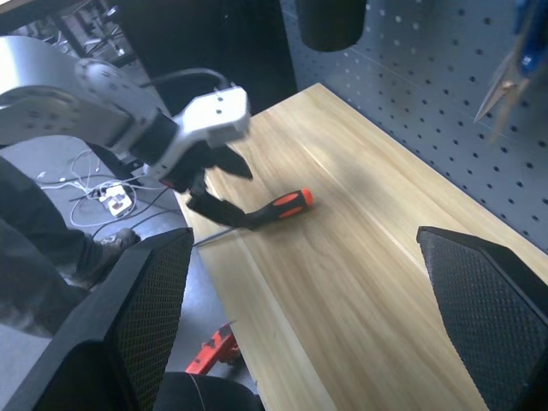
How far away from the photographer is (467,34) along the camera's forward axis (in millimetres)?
271

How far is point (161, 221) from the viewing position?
1.424 metres

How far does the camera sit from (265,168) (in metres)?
0.476

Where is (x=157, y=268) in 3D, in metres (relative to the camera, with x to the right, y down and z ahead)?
(-0.026, 0.015, 0.077)

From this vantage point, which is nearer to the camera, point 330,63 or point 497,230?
point 497,230

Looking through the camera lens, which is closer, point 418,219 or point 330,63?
point 418,219

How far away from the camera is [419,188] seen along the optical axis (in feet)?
1.279

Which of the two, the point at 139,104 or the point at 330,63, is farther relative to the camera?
the point at 330,63

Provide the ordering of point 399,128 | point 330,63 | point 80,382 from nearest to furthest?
point 80,382 → point 399,128 → point 330,63

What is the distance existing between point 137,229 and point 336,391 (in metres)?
1.311

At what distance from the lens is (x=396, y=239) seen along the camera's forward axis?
0.357m

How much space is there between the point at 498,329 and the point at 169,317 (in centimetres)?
7.3

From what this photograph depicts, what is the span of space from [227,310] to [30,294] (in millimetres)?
722

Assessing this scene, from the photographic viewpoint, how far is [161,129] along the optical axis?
290mm

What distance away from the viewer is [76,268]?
3.911 ft

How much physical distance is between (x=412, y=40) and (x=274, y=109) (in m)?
0.267

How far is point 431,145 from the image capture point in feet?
1.264

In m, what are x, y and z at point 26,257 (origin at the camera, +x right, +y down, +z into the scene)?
(-0.602, 0.129, 0.827)

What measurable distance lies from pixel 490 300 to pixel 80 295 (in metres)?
1.085

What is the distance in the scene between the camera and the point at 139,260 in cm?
7.6

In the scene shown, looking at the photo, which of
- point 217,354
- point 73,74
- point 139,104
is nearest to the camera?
point 73,74

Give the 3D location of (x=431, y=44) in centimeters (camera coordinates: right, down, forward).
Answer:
(15.0, -14.9, 31.1)

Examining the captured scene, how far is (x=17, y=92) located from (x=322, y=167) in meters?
0.332
